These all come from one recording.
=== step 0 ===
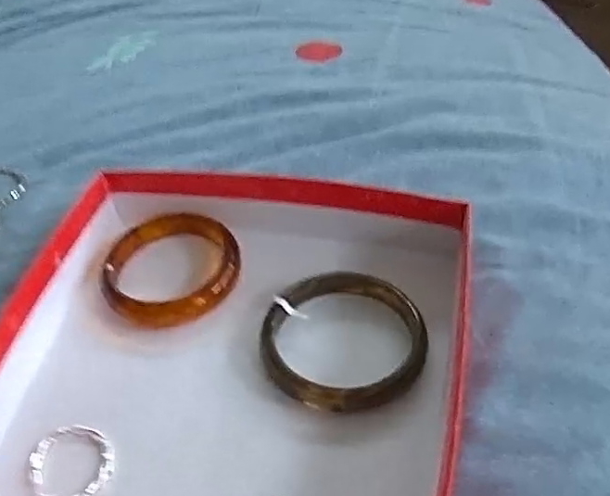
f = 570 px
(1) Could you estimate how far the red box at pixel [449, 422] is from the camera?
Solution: Roughly 207 mm.
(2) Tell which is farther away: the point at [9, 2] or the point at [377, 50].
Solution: The point at [9, 2].
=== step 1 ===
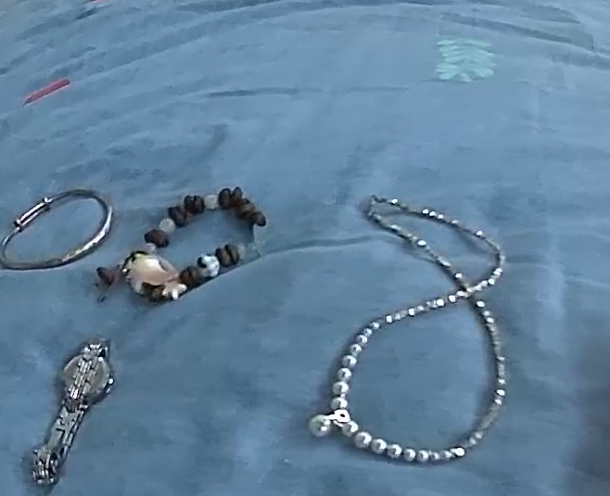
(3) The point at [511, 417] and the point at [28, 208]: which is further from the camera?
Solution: The point at [28, 208].
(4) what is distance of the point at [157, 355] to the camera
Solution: Roughly 228 mm.
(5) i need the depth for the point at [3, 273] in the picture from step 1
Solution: Roughly 282 mm.
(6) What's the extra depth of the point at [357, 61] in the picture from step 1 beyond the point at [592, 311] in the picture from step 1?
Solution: Roughly 206 mm.
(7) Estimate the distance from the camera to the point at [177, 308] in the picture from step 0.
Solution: Roughly 269 mm.
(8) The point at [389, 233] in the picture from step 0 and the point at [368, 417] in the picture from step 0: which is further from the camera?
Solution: The point at [389, 233] in the picture from step 0.
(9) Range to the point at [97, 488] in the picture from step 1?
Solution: Roughly 185 mm.
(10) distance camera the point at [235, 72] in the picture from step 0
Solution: Roughly 481 mm.
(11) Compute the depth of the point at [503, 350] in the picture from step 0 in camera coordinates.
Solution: Roughly 247 mm.
